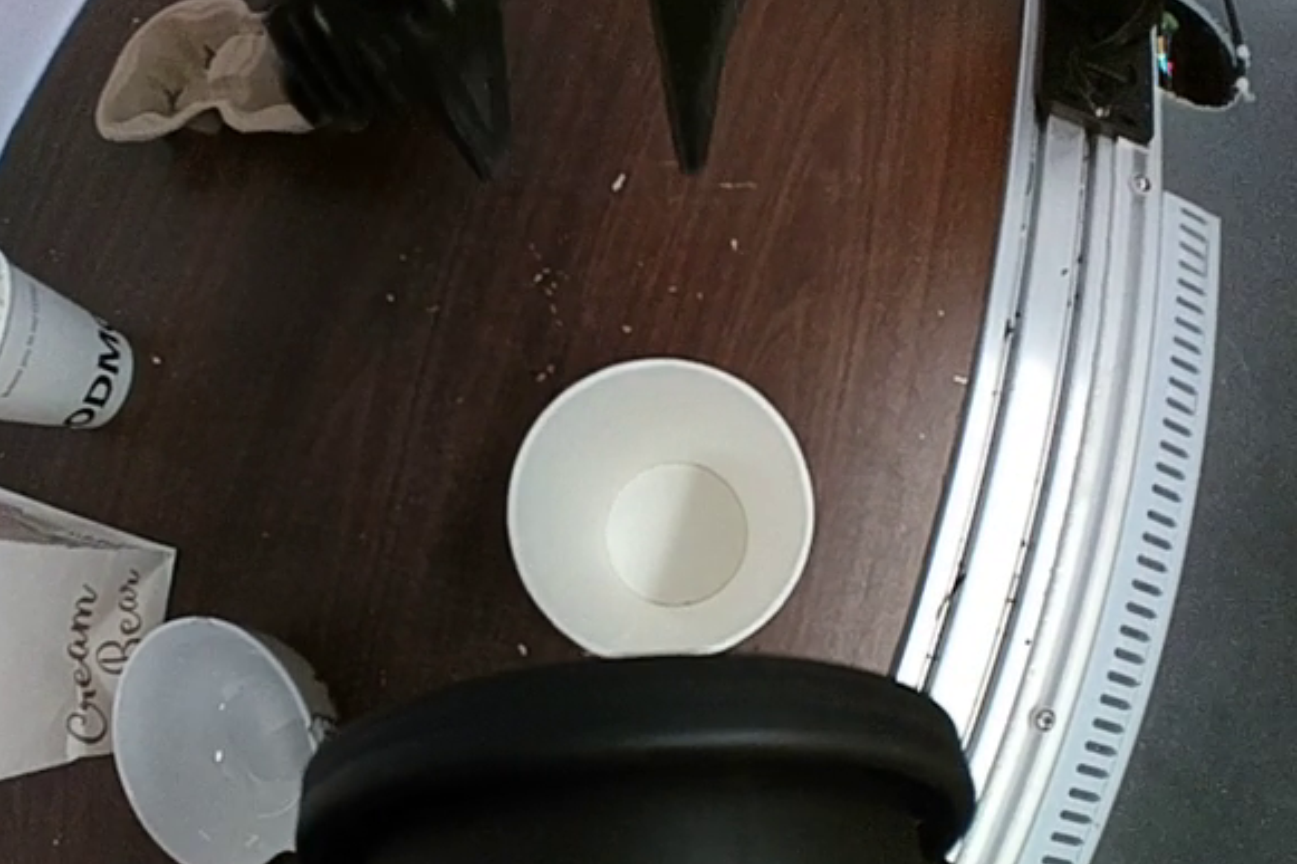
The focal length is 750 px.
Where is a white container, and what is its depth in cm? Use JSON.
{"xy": [659, 490], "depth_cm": 31.7}
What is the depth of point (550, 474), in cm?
24.2
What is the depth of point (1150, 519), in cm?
28.4
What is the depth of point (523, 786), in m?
0.063
